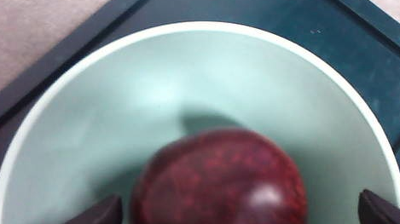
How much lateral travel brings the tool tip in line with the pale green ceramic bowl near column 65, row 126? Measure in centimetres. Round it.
6 centimetres to the left
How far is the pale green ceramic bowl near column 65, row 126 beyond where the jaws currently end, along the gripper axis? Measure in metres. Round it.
0.01 metres
